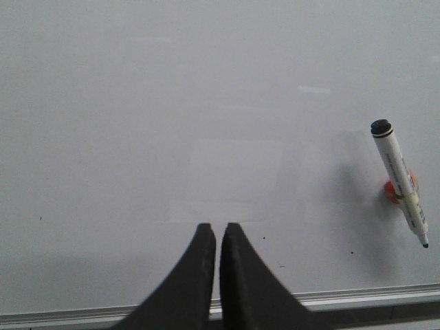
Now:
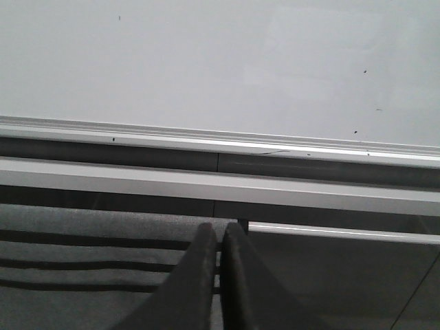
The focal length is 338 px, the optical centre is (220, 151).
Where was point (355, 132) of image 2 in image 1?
hidden
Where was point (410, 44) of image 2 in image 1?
[297, 214]
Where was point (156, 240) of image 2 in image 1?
out of view
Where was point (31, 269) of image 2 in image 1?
out of view
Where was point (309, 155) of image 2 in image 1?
hidden
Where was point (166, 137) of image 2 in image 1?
[91, 319]
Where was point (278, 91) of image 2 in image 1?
hidden
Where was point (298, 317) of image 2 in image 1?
on the gripper
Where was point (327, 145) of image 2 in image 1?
hidden
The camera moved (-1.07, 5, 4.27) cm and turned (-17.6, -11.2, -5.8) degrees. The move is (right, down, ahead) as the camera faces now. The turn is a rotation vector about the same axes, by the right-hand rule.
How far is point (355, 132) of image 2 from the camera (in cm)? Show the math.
Same point in image 1: hidden, so can't triangulate
Depth ≈ 28.2 cm
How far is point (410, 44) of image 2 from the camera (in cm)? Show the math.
Same point in image 1: (297, 214)
Lens distortion: small
Corrected for the turn = (297, 214) rotated by (17.6, 11.2, 5.8) degrees = (368, 121)
Disparity in y = 121 − 44 = 77 px
Pixels from centre = 121 − 151 = -30 px
Depth = (focal length × move down − pixels from centre × move ahead) ÷ disparity = (338 × 5 − (-30) × 4.27) ÷ 77 = (1690 − (-128.1)) ÷ 77 = 1818.1 ÷ 77 = 23.6 cm
